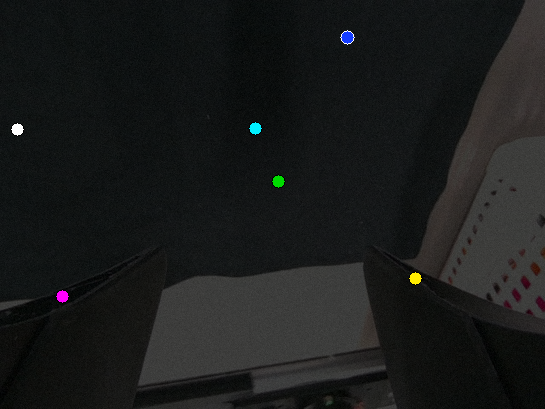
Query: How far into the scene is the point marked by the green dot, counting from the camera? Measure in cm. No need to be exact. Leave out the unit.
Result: 20
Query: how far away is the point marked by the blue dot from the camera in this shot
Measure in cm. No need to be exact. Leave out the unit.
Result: 16
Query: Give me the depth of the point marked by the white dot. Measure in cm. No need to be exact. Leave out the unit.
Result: 15
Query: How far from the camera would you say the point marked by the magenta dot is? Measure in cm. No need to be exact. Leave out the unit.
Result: 9
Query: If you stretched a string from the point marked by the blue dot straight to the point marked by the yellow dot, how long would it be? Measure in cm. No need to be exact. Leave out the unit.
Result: 12
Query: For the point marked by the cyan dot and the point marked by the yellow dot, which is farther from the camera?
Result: point marked by the cyan dot
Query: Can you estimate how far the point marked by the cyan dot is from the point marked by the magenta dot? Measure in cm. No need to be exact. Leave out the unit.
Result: 12
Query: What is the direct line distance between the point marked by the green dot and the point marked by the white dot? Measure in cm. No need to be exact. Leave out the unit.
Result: 13
